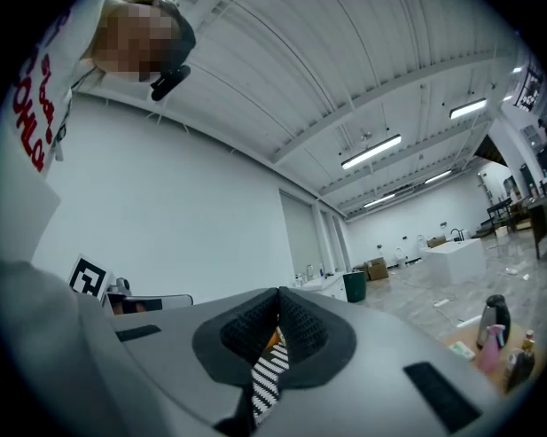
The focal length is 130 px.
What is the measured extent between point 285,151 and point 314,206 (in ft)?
6.52

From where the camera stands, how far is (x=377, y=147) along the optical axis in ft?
5.60

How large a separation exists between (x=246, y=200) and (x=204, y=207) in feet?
1.87

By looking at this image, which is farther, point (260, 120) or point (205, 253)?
point (260, 120)

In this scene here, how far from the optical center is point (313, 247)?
297.1 cm

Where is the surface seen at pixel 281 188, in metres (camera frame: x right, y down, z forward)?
(0.156, -0.595, 2.600)

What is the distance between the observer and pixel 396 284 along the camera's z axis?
7.732 feet

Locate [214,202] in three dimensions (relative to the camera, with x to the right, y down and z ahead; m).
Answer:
(-0.625, -0.169, 1.350)

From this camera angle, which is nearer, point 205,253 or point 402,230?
point 205,253

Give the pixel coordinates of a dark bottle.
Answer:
(494, 316)

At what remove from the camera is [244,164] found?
6.366 ft

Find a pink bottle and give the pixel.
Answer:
(489,355)

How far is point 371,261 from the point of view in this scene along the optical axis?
3711mm

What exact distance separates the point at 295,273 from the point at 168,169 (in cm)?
226.0

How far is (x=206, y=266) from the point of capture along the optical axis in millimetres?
1055

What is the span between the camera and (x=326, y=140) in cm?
201.0

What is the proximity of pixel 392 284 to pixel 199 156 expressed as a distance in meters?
4.72

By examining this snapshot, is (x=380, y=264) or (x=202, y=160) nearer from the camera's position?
(x=202, y=160)

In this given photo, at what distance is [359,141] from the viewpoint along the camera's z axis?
6.610 feet
